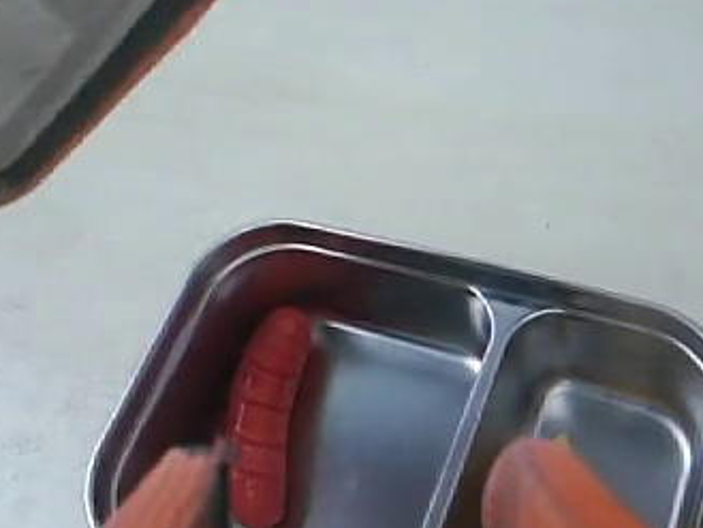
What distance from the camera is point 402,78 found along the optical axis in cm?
54.4

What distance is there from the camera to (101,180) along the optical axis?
1.841 feet

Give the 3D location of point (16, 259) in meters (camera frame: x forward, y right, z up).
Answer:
(0.547, -0.172, 0.002)

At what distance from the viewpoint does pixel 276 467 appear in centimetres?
43.1

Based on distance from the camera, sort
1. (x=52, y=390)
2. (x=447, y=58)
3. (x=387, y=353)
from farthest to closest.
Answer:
(x=447, y=58) > (x=52, y=390) > (x=387, y=353)

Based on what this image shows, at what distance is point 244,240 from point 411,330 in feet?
0.271

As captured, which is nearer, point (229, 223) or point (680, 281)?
point (680, 281)

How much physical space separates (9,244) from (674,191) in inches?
13.14

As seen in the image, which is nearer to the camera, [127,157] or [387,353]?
[387,353]

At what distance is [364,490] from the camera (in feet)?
1.425

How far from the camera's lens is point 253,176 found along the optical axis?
53.6 centimetres

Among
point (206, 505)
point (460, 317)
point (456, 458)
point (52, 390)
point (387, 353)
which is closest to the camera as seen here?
point (206, 505)

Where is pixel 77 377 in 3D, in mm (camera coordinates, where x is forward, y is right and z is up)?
(501, -128, -53)

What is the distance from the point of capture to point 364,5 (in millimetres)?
578

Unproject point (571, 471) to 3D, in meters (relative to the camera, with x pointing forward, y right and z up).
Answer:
(0.108, 0.023, -0.021)

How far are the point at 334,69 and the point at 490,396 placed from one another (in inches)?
9.26

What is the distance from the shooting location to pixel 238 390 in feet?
1.448

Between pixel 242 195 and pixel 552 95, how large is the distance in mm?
162

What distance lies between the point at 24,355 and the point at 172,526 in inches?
17.44

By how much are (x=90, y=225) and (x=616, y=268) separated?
26.6cm

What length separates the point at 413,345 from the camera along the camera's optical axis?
46.1 cm

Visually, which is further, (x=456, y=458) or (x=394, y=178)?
(x=394, y=178)

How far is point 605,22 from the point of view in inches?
20.78
